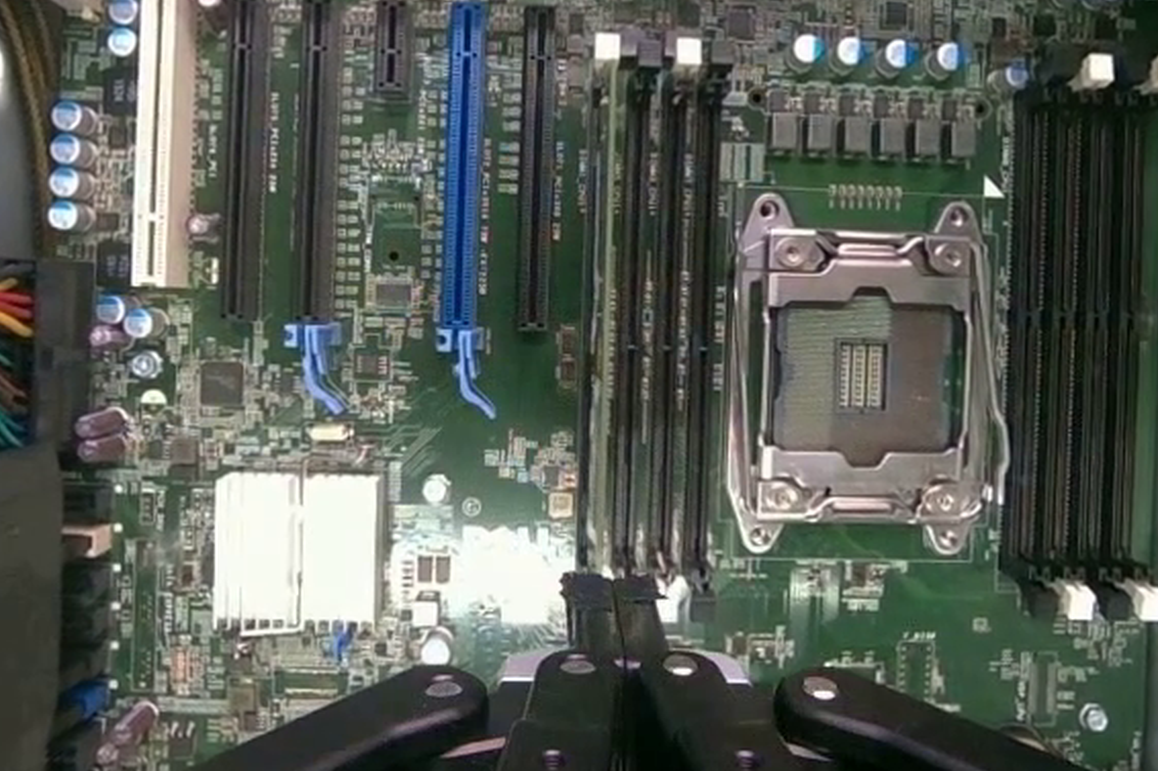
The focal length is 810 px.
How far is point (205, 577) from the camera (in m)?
0.232
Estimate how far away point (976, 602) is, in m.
0.240
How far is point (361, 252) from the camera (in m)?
0.234
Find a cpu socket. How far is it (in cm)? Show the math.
Location: (858, 363)
Opposite edges: (865, 234), (865, 520)
Size in the image = 520 − 234 = 286 px
Actual size ≈ 8.4 cm
Depth = focal length × actual size / size in the image = 810 × 8.4 / 286 = 23.8 cm
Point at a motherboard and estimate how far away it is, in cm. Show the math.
Location: (627, 215)
Opposite edges: (99, 309), (1153, 304)
Size in the image = √((1153 − 99)² + (309 − 304)²) = 1054 px
Actual size ≈ 30.8 cm
Depth = focal length × actual size / size in the image = 810 × 30.8 / 1054 = 23.7 cm
